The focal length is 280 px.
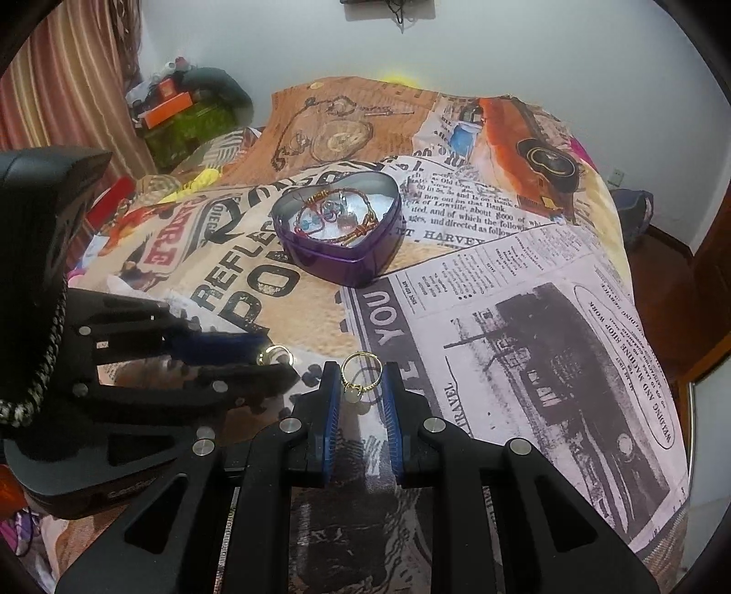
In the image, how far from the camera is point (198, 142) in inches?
42.22

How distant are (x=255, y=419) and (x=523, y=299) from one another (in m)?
0.177

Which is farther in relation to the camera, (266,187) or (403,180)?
(266,187)

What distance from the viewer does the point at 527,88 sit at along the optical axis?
2.715ft

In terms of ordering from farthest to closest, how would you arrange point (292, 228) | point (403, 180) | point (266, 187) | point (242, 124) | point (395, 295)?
point (242, 124), point (266, 187), point (403, 180), point (292, 228), point (395, 295)

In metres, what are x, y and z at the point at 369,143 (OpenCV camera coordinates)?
(0.025, -0.288, 0.458)

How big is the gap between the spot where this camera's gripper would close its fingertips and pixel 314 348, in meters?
0.042

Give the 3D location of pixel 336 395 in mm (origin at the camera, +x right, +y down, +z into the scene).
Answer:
(-7, 34, 99)

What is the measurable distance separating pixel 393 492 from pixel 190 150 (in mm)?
1504

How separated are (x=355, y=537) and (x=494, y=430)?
0.260 ft

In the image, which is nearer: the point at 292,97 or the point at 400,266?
the point at 400,266

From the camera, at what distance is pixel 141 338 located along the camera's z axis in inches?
4.33

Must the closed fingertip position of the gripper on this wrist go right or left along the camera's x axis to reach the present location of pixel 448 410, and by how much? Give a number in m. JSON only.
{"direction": "right", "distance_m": 0.044}

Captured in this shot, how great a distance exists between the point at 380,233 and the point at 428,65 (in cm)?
132.6

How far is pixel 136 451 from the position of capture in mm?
60

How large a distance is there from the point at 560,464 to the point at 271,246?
252 millimetres

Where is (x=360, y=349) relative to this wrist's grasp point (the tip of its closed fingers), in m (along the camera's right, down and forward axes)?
(0.001, -0.010, 0.027)

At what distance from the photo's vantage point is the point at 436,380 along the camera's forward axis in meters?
0.137

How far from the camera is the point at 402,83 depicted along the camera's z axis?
41.52 inches

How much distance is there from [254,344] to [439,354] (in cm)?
10.3

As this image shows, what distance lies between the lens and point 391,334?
0.160 meters

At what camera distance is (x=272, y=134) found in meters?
0.558

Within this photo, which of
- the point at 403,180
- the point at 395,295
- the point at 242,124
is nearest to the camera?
the point at 395,295

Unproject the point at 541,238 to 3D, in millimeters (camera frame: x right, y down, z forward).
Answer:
(158, -54, 199)

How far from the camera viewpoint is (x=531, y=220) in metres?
0.210

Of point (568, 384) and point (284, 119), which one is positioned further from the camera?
point (284, 119)

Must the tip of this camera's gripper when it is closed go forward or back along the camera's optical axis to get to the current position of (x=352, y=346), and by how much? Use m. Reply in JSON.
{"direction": "forward", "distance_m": 0.030}
